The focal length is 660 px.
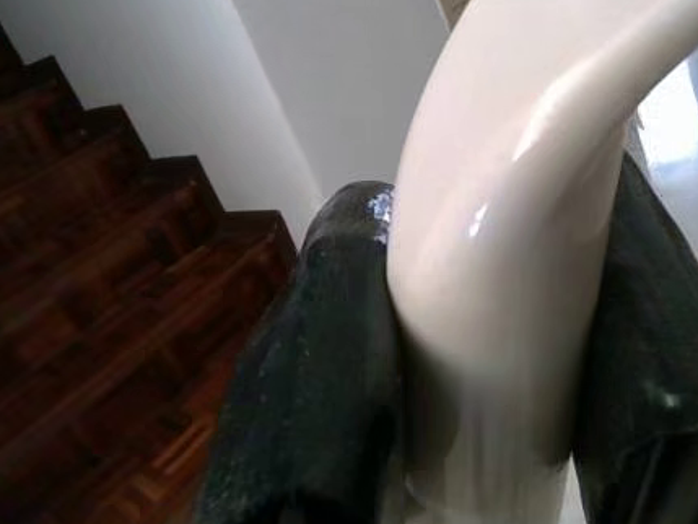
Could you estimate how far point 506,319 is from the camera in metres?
0.059

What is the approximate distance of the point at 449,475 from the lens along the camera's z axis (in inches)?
3.00

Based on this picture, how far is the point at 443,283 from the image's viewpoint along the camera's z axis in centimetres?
6.0

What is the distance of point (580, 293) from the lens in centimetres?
5.9

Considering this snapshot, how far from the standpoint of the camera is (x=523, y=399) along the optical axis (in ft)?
0.216

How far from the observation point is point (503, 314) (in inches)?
2.32

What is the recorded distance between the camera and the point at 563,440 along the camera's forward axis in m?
0.073
